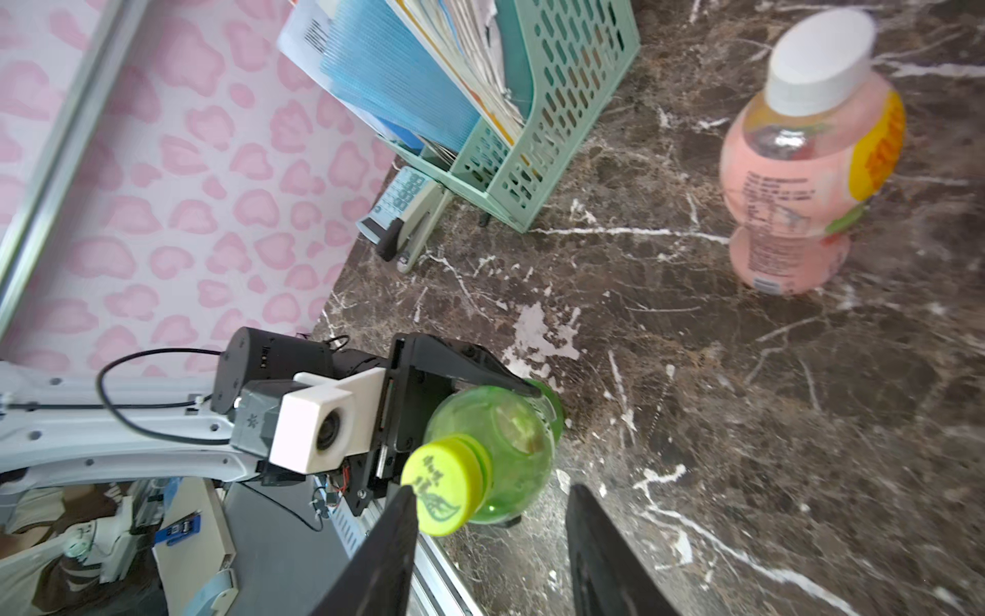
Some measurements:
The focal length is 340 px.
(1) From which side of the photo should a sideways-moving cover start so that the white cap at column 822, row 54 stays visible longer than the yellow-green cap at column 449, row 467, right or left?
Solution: Left.
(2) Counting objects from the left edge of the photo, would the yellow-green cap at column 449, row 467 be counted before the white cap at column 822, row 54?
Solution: Yes.
